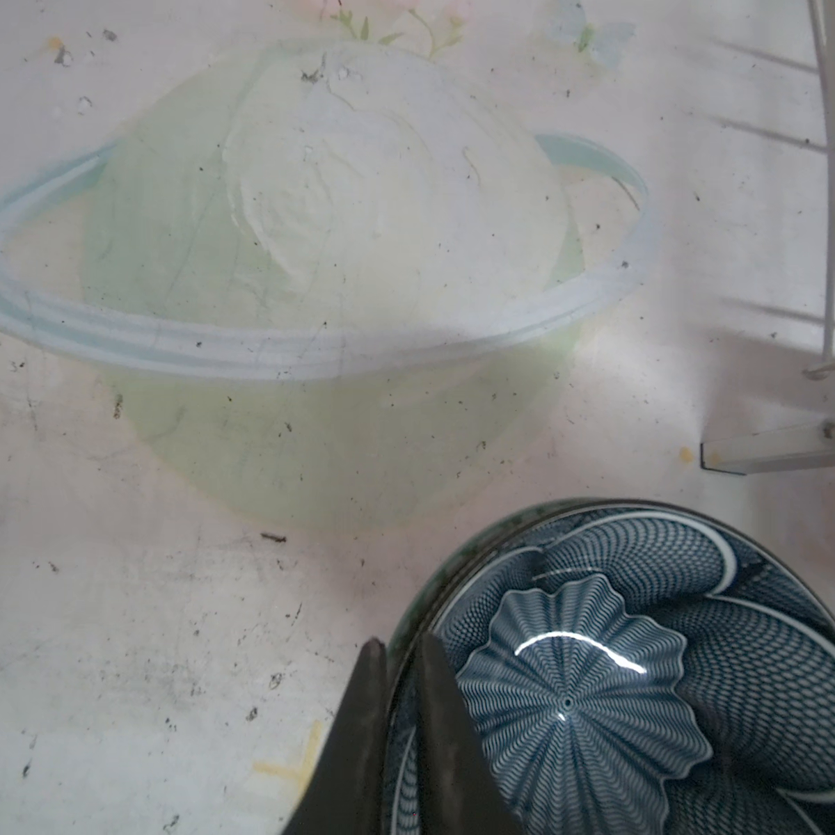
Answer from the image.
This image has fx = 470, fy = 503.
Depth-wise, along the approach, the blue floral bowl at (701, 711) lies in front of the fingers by 1.2 centimetres.
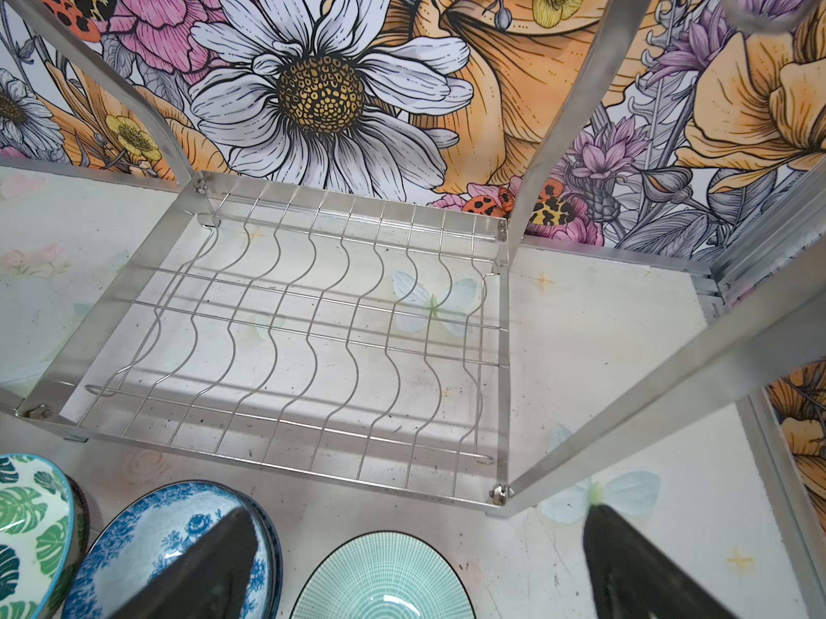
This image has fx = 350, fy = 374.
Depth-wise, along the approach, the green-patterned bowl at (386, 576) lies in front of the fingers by 7.6 centimetres.
